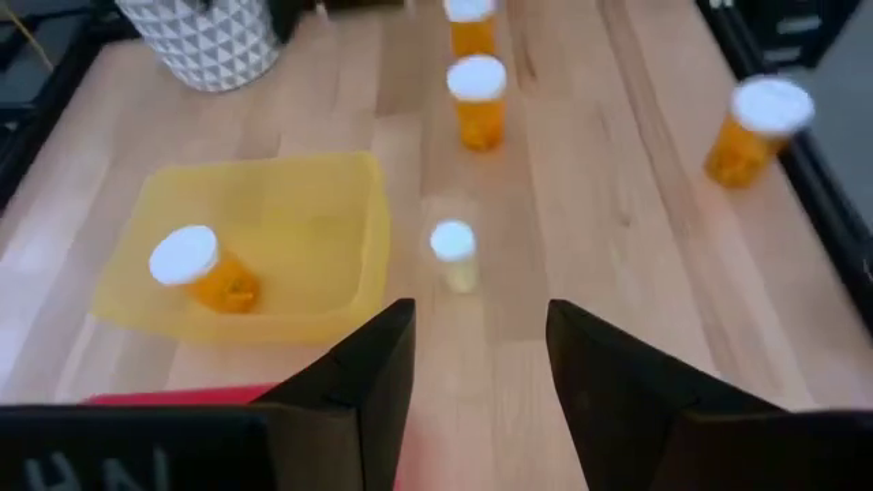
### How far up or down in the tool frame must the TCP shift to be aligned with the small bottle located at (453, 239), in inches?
Move 1.3 inches down.

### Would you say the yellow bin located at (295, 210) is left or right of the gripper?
That's left.

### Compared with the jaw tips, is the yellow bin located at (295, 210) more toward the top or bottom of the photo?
The yellow bin located at (295, 210) is nearer the top of the photo than the jaw tips.

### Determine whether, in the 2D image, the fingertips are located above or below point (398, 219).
In the 2D image, the fingertips are below point (398, 219).

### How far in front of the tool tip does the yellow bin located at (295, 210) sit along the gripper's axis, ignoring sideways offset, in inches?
Roughly 10.2 inches.

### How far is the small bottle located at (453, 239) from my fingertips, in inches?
6.6 inches, roughly.

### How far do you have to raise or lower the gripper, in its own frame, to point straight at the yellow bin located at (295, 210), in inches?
It's 1.5 inches down.

